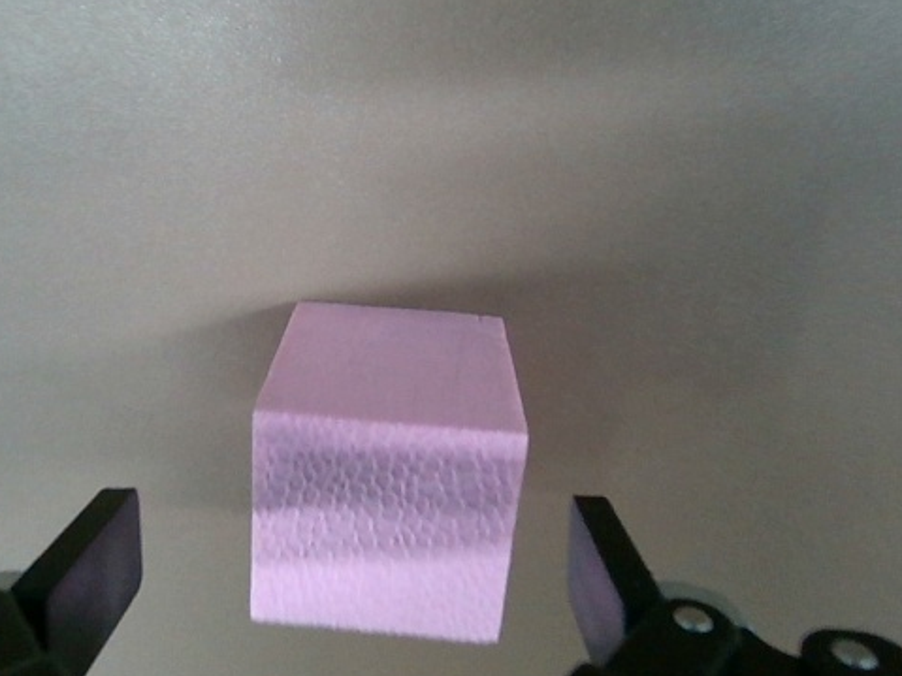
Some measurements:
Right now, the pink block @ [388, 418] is 3.0cm from the gripper tips.
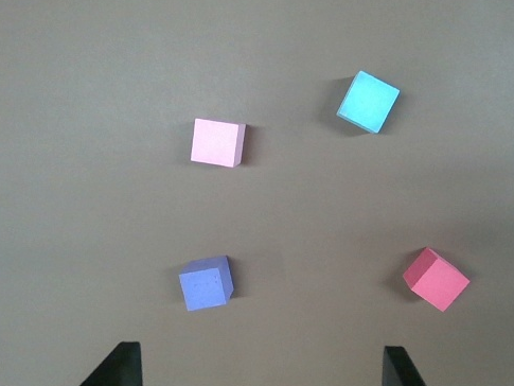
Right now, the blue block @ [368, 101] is 44.6cm from the gripper tips.
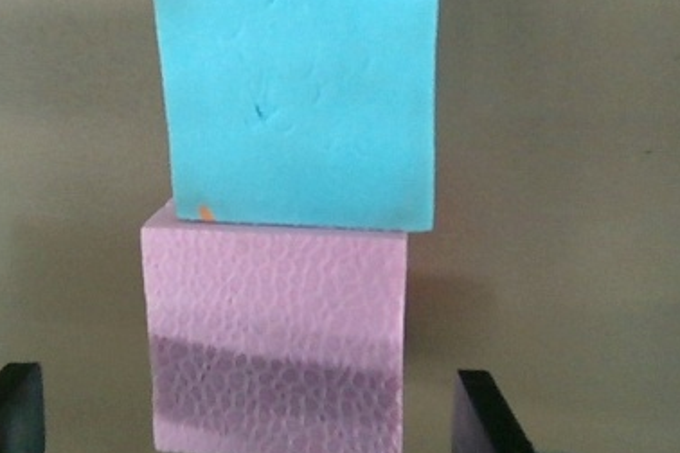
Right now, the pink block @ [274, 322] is 2.3cm from the gripper tips.
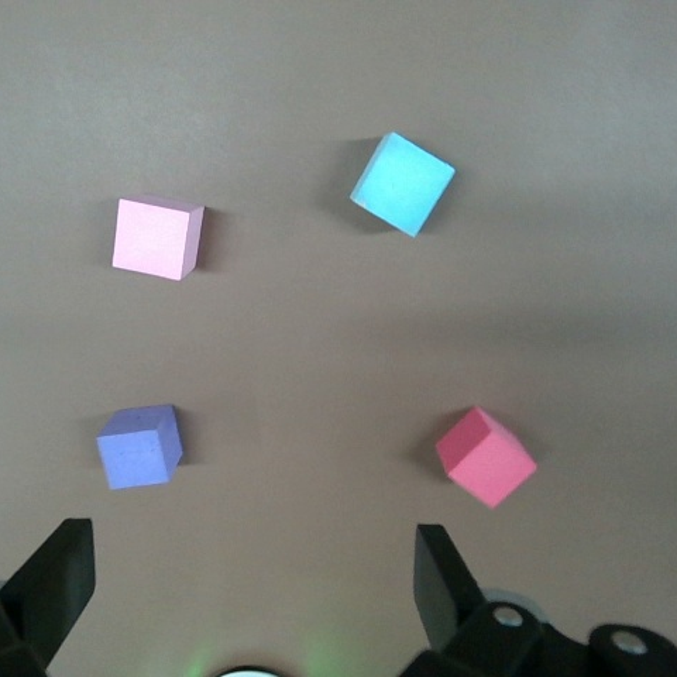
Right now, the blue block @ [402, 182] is 35.3cm from the gripper tips.
